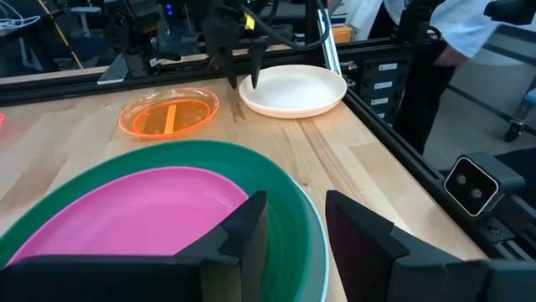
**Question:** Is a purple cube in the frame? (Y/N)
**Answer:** N

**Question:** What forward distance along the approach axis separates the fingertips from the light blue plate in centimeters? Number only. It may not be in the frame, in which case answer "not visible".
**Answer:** 7.8

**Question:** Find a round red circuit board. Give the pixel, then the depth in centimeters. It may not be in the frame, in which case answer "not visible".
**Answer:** not visible

